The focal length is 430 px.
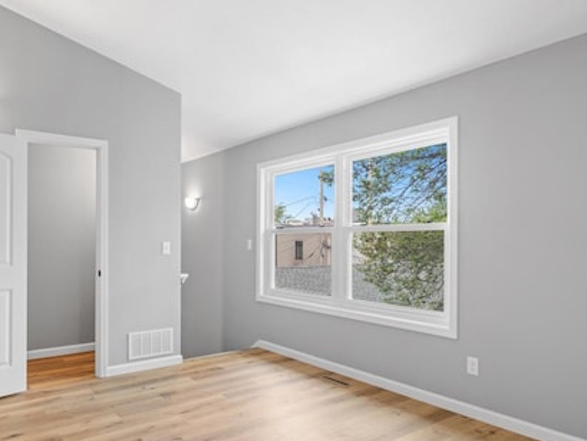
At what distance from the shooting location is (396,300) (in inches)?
147

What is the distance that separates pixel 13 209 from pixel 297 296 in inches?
110

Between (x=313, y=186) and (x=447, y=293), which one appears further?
(x=313, y=186)

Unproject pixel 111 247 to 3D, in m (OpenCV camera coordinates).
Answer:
(-1.63, 0.24, 3.69)

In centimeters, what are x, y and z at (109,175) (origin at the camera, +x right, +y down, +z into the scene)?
(-164, -40, 371)

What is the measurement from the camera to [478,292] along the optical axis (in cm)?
313

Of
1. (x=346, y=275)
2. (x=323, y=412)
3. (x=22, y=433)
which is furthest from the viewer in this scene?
(x=346, y=275)

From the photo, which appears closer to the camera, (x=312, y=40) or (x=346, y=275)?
(x=312, y=40)

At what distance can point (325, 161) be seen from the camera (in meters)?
4.35

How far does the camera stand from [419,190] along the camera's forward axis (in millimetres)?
3637

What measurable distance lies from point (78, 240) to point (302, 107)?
2.84 metres

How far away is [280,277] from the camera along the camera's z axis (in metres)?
4.87

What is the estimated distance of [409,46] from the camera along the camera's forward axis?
9.82ft

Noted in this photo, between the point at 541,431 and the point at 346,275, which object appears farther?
the point at 346,275

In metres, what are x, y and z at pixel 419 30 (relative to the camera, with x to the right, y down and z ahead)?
(0.76, -1.16, 2.83)

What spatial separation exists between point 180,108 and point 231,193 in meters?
1.42

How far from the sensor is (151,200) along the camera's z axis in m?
3.98

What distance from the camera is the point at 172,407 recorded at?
119 inches

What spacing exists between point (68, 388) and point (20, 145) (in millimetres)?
1998

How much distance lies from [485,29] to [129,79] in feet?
9.42

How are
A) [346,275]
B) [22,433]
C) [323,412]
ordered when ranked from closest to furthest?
[22,433] < [323,412] < [346,275]

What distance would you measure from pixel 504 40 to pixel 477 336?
74.7 inches

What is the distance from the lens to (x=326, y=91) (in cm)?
371
